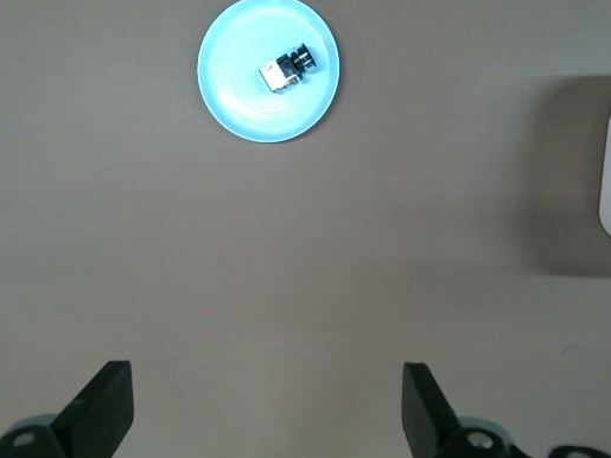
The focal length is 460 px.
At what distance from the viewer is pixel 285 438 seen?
69.6 centimetres

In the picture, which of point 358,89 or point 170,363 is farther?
point 170,363

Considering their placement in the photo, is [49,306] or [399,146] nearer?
[399,146]

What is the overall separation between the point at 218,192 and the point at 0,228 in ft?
1.127

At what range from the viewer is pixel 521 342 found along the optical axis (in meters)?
0.637

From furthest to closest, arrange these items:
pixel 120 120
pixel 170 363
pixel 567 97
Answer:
pixel 170 363
pixel 120 120
pixel 567 97

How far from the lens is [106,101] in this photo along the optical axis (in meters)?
0.628

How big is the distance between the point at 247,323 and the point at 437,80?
0.422 m

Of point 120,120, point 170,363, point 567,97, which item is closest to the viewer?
point 567,97

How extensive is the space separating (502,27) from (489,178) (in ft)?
0.619

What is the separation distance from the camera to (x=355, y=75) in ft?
1.947

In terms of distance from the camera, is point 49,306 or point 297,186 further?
point 49,306

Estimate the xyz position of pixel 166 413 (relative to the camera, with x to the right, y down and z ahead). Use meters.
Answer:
(-0.213, 0.283, 0.707)

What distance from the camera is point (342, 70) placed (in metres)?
0.594

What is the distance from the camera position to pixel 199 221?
2.124 ft

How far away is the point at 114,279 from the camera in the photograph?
0.675m

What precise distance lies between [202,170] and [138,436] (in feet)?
1.411

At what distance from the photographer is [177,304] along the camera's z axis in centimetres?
67.3

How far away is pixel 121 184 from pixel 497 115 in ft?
1.701

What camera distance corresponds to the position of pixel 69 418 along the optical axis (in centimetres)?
11.6

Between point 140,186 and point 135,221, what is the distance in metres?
0.051

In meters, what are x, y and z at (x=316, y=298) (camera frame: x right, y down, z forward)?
(0.015, 0.097, 0.652)

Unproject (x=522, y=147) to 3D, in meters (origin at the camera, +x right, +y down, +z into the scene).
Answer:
(0.279, -0.105, 0.591)
